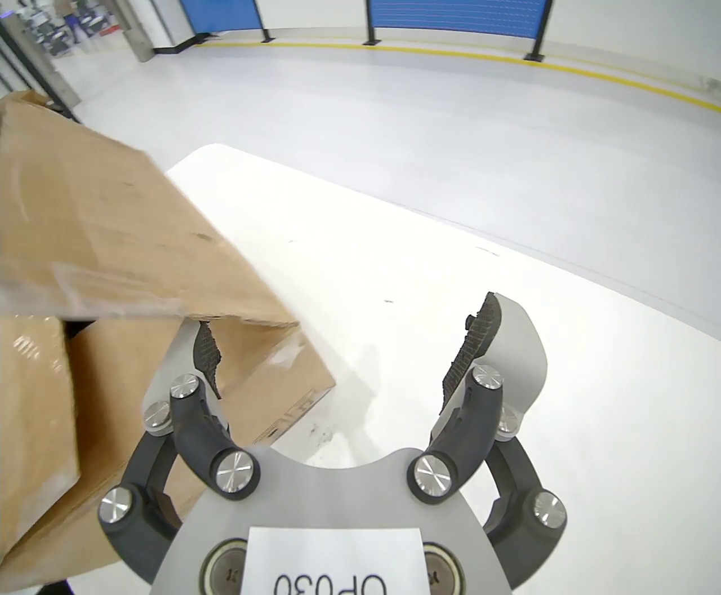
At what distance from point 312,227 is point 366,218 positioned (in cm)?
8.4

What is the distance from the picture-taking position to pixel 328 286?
1.164 feet

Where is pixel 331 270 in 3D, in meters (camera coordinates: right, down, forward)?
(-0.023, -0.025, 0.367)

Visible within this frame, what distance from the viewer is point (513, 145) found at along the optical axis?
145.2 centimetres

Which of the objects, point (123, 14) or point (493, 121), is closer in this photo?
point (493, 121)

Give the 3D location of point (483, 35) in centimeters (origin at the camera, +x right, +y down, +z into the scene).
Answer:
(110.1, -204.9, 198.2)

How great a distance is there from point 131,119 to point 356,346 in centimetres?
339.7

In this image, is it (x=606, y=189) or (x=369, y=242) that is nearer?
(x=369, y=242)

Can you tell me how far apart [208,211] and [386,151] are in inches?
54.92

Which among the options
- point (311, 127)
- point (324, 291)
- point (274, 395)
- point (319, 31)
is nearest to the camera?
point (274, 395)

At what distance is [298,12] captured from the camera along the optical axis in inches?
101.94

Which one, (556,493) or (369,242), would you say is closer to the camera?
(556,493)

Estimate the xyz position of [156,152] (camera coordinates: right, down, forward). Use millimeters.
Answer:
(-1477, -1056, 2024)

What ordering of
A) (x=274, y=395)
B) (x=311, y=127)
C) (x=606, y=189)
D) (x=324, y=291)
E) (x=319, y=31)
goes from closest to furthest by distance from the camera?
(x=274, y=395) < (x=324, y=291) < (x=606, y=189) < (x=311, y=127) < (x=319, y=31)

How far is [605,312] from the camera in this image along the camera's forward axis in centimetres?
27.5

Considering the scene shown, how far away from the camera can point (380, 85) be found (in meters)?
1.998

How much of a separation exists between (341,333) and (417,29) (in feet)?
9.967

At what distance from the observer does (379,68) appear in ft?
7.035

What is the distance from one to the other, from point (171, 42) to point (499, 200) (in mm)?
4667

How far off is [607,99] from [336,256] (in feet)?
7.872

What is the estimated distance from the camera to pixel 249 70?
2.576 meters

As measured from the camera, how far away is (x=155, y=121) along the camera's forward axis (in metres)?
2.317

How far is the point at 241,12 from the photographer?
2899 millimetres
